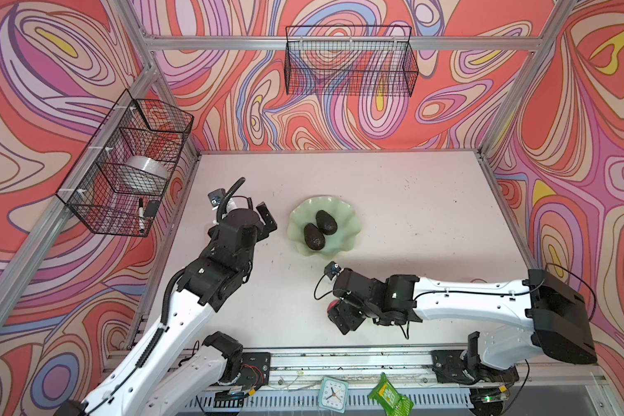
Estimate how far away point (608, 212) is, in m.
0.723
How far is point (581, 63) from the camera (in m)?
0.805
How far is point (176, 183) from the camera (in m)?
1.137
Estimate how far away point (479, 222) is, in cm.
103.3
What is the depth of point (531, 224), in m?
1.003
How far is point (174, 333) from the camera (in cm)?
44.6
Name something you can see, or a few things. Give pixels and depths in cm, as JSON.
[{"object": "green snack packet", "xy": [383, 388], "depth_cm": 71.1}]
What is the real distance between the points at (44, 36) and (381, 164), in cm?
101.5
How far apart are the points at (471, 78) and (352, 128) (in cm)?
44.9
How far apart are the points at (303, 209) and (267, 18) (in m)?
0.590
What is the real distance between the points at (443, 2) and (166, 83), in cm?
90.0
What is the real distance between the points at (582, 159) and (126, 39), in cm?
128.4
